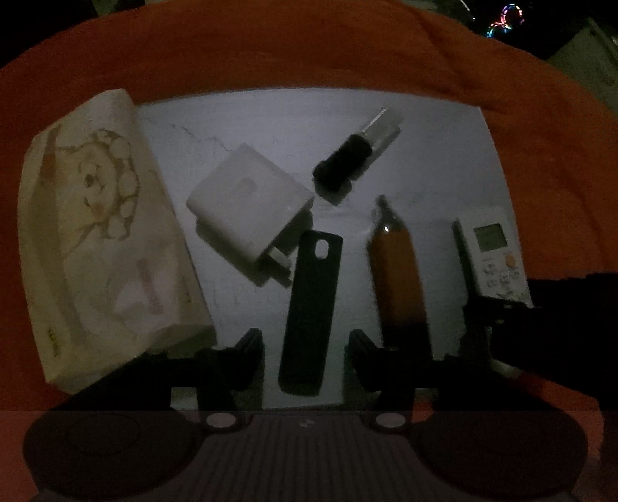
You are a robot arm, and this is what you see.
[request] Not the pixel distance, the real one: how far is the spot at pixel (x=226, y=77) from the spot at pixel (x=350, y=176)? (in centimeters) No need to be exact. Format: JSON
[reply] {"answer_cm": 12}
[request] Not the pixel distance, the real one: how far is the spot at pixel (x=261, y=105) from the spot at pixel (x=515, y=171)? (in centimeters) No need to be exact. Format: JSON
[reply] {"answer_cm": 22}
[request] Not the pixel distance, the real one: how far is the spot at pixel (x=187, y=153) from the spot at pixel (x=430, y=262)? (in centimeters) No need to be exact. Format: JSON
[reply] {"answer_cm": 16}
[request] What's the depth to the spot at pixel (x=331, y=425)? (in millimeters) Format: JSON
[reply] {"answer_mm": 60}
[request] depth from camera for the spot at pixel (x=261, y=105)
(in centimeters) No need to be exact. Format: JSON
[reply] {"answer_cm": 17}
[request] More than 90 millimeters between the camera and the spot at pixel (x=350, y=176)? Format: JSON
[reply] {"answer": true}
